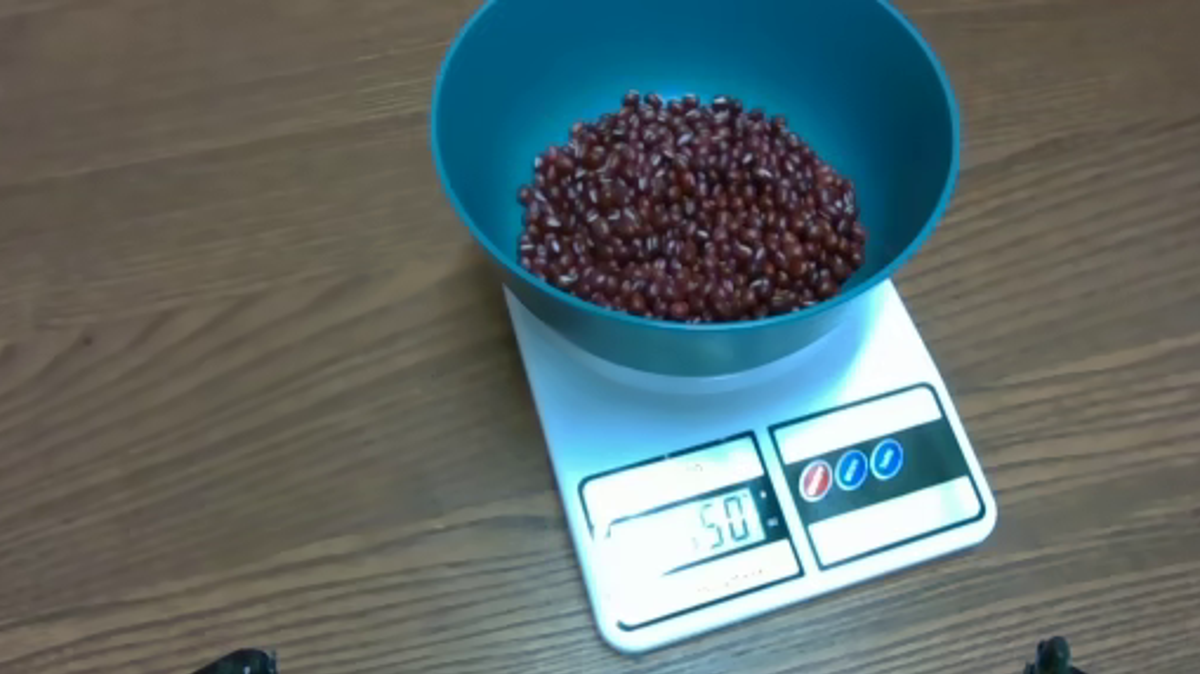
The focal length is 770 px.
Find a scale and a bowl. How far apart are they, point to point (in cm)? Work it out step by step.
Scale: pixel (776, 481), depth ≈ 27.9 cm
Bowl: pixel (828, 62), depth ≈ 29.1 cm
Offset in the image plane ≈ 16.0 cm
Depth offset = 29.1 − 27.9 = 1.2 cm
Distance = √(offset in the image plane² + depth offset²) = √(16.0² + 1.2²) = 16.0 cm
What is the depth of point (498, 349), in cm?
32.1
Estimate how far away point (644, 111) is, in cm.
31.2
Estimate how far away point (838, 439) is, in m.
0.286
